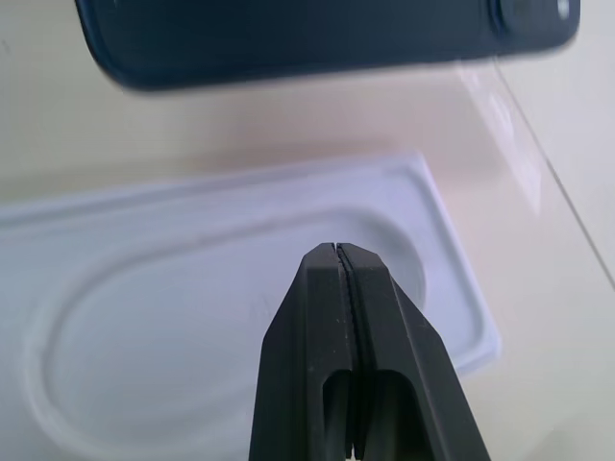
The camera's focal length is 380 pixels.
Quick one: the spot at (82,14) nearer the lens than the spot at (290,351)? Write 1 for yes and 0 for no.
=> 0
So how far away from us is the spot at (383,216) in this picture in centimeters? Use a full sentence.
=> Judging by eye, the spot at (383,216) is 15cm from the camera.
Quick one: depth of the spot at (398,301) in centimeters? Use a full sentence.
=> From the lens, the spot at (398,301) is about 7cm away.
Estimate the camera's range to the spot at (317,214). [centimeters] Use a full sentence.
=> From the lens, the spot at (317,214) is about 14cm away.
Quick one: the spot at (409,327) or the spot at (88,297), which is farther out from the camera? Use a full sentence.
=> Between the spot at (409,327) and the spot at (88,297), the one that lies farther from the camera is the spot at (88,297).
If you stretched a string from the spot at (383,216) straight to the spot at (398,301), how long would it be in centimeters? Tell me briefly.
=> Straight-line distance, the spot at (383,216) to the spot at (398,301): 8cm.
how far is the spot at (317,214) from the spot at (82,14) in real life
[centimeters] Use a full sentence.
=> The 3D distance between the spot at (82,14) and the spot at (317,214) comes to 9cm.
